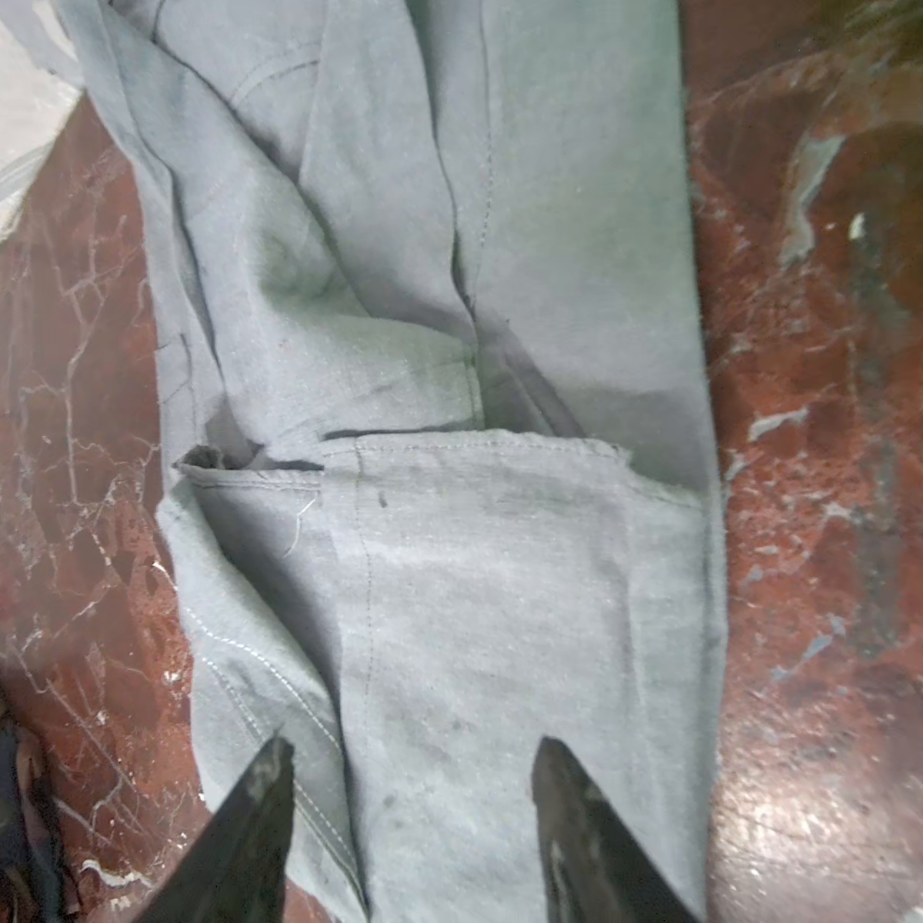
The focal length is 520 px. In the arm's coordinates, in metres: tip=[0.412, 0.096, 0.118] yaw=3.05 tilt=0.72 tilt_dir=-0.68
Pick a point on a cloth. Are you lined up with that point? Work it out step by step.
Cloth: at (444, 524)
Where the gripper would land if it went straight down: (553, 621)
Offset right in the image ≈ -0.034 m
Offset up in the image ≈ 0.026 m
Image right, in the arm's axes = (cos(yaw), sin(yaw)) = (cos(3.05), sin(3.05)) = (-0.996, 0.091)
Image up, in the arm's axes = (-sin(yaw), cos(yaw)) = (-0.091, -0.996)
Move = offset right · image right + offset up · image up = -0.034 · (-0.996, 0.091) + 0.026 · (-0.091, -0.996) = (0.031, -0.029) m
Goal = tip + move = (0.412, 0.096) + (0.031, -0.029) = (0.443, 0.067) m
Length of the move = √(0.031² + (-0.029)²) = 0.042 m
Lined up (within 0.02 m)? 0.042 ≥ 0.02, so no
